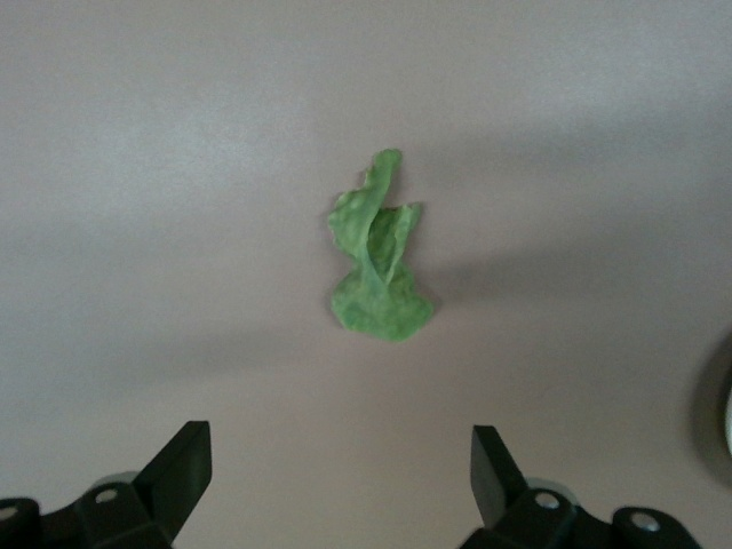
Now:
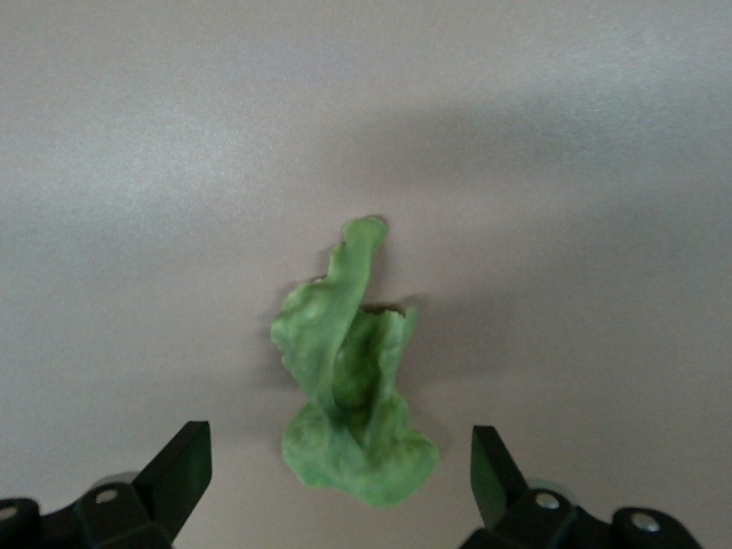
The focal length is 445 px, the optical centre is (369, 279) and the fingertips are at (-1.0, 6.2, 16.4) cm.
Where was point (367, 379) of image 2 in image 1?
[387, 246]
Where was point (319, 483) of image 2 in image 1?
[355, 326]
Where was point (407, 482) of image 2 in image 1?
[412, 319]
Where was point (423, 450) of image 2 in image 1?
[423, 302]
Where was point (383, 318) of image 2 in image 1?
[398, 210]
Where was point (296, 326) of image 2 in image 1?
[345, 213]
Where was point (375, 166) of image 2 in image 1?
[395, 118]
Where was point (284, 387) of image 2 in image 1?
[333, 261]
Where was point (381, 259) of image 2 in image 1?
[397, 176]
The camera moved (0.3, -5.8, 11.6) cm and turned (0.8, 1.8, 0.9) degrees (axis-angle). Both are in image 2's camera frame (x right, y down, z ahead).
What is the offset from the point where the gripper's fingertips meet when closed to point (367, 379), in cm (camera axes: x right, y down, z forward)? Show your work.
Same point in image 1: (387, 246)
Lens distortion: small
Without the rotation = (387, 246) rotated by (-0.8, -1.8, -0.9) degrees = (373, 252)
Disparity in y = 252 - 379 = -127 px
Pixels from centre = 252 - 279 = -27 px
Depth = (focal length * move down - pixels from centre * move ahead) / disparity = (445 * (-5.8) - (-27) * 11.6) / (-127) = (-2581 - (-313.2)) / (-127) = -2267.8 / (-127) = 17.9 cm
Right of the camera = (x - centre x) * depth / focal length = (367 - 369) * 17.9 / 445 = -0.1 cm
Down from the camera = (y - centre y) * depth / focal length = (379 - 279) * 17.9 / 445 = 4.0 cm
Offset = (right, down, depth) - fingertips = (-0.1, 4.0, 17.9) - (-1.0, 6.2, 16.4) = (0.9, -2.2, 1.5) cm
Is that point where the fingertips would close? no
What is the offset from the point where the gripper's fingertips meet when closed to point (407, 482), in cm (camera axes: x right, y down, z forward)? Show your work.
Same point in image 1: (412, 319)
Lens distortion: small
Without the rotation = (412, 319) rotated by (-0.8, -1.8, -0.9) degrees = (399, 325)
Disparity in y = 325 - 482 = -157 px
Pixels from centre = 325 - 279 = 46 px
Depth = (focal length * move down - pixels from centre * move ahead) / disparity = (445 * (-5.8) - 46 * 11.6) / (-157) = (-2581 - 533.6) / (-157) = -3114.6 / (-157) = 19.8 cm
Right of the camera = (x - centre x) * depth / focal length = (407 - 369) * 19.8 / 445 = 1.7 cm
Down from the camera = (y - centre y) * depth / focal length = (482 - 279) * 19.8 / 445 = 9.0 cm
Offset = (right, down, depth) - fingertips = (1.7, 9.0, 19.8) - (-1.0, 6.2, 16.4) = (2.7, 2.8, 3.4) cm
Is that point where the fingertips would close? no
